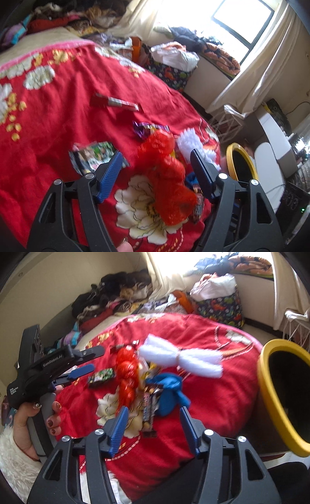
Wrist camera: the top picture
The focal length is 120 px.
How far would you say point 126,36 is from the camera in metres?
1.150

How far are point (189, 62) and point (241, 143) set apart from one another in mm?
1081

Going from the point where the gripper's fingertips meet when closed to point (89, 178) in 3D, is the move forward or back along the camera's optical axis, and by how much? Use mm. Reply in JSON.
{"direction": "back", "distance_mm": 62}

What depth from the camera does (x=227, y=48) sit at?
1.131 m

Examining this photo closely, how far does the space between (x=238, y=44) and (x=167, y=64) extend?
1527 millimetres

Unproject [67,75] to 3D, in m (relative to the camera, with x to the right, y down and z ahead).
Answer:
(-0.234, -0.129, 0.239)

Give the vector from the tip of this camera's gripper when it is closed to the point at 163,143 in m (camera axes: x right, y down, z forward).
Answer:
(0.011, -0.008, 0.029)

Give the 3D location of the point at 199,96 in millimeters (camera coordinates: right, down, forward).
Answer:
(580, -349, 1464)

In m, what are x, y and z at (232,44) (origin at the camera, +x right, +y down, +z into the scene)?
(1.307, -1.323, 1.351)

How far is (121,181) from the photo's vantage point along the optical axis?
0.155 metres

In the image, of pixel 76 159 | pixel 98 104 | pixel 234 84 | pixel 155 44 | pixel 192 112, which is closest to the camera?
pixel 76 159

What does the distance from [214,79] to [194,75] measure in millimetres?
268

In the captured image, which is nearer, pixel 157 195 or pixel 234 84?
pixel 157 195

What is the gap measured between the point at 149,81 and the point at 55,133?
1.026ft

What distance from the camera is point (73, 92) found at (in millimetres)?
200

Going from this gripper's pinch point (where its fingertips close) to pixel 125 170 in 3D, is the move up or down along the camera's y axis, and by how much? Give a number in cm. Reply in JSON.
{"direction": "down", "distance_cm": 3.5}

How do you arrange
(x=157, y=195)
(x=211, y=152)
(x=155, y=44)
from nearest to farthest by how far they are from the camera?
(x=157, y=195), (x=211, y=152), (x=155, y=44)

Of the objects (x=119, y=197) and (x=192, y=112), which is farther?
(x=192, y=112)

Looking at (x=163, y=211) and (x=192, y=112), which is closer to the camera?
(x=163, y=211)

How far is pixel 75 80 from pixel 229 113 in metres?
1.273

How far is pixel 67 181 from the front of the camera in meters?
0.114

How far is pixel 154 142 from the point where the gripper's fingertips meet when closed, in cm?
3.1

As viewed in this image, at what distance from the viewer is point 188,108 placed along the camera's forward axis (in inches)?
14.94

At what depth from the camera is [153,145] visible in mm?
158

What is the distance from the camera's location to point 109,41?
935mm

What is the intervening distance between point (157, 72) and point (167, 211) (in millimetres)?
1166

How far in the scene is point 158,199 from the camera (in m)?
0.145
